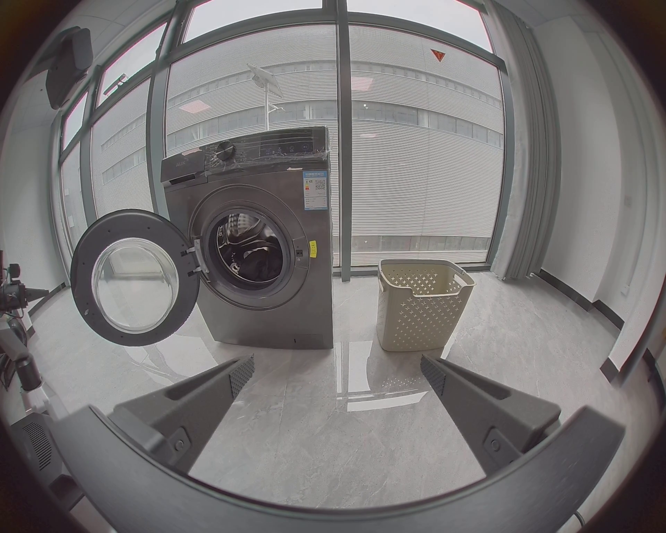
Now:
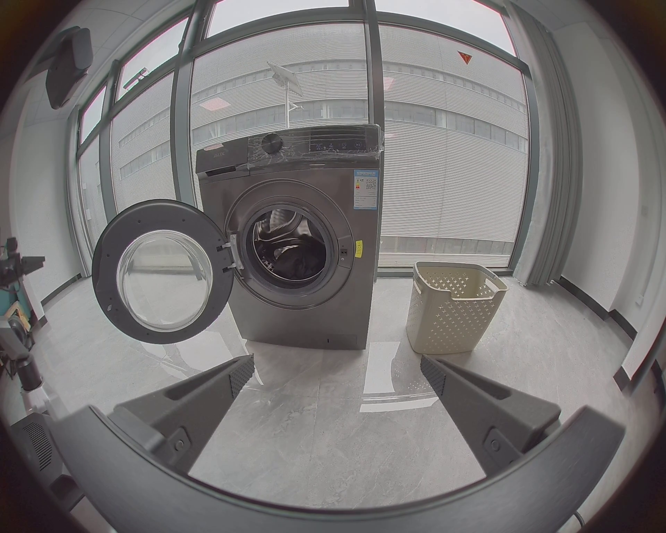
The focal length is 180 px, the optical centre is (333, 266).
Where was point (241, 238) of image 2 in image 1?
[204, 242]
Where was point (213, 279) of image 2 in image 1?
[179, 283]
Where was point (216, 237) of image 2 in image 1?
[180, 243]
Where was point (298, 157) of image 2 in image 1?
[249, 163]
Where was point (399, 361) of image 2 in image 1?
[372, 360]
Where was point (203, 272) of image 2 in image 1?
[167, 276]
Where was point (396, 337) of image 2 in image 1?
[366, 335]
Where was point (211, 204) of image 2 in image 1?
[175, 211]
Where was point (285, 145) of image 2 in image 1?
[238, 152]
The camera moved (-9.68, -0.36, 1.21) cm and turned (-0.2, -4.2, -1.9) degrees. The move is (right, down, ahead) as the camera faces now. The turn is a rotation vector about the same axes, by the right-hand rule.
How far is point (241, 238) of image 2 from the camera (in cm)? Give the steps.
Match in image 1: (204, 242)
Lens distortion: too large to triangulate
Estimated depth ≈ 56.6 cm
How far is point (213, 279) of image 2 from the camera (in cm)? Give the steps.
Match in image 1: (179, 283)
Lens distortion: too large to triangulate
Estimated depth ≈ 52.7 cm
